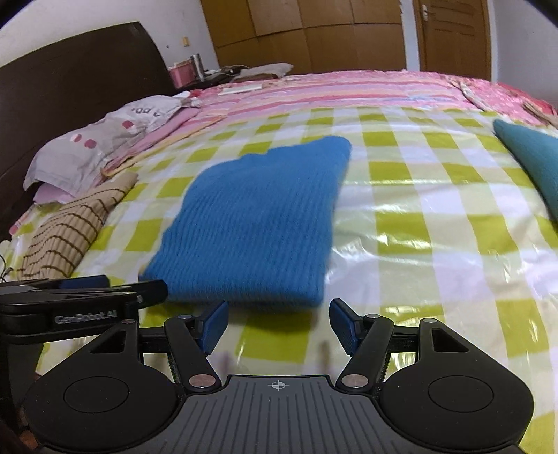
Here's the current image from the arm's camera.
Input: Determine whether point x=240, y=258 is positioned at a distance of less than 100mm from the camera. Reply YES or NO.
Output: NO
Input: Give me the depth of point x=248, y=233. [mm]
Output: roughly 214mm
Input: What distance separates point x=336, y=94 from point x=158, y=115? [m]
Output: roughly 0.590m
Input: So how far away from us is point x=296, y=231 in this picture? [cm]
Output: roughly 20.4cm
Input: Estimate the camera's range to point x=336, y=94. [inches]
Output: roughly 26.7in
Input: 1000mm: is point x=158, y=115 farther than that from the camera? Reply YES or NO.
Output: NO
